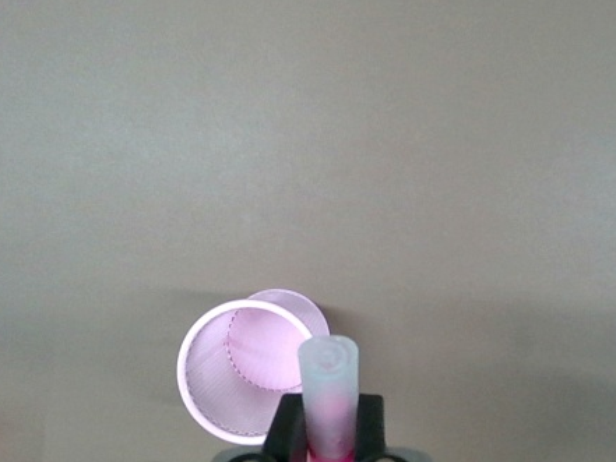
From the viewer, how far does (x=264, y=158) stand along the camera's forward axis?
43.1 cm

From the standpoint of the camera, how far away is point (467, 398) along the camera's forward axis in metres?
0.413

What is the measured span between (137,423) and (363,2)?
0.379 m

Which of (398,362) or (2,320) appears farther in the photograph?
(2,320)

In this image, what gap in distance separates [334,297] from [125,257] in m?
0.170

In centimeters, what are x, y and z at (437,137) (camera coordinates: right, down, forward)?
(10.1, -7.2, 41.4)

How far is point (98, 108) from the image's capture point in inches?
17.59

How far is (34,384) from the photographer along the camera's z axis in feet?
1.496

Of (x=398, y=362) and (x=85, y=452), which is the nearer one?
(x=398, y=362)

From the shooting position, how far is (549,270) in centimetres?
40.4

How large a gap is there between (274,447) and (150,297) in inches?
13.15

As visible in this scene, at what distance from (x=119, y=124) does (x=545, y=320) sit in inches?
14.51

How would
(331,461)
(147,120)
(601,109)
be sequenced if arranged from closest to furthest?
(331,461)
(601,109)
(147,120)

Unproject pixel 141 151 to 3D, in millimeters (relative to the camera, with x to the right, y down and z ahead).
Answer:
(-129, -62, 443)

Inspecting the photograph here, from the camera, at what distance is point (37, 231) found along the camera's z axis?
17.88 inches

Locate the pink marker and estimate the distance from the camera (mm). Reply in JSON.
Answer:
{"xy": [330, 392], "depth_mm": 144}

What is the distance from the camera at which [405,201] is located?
417 mm

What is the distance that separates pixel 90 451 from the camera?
0.451 meters
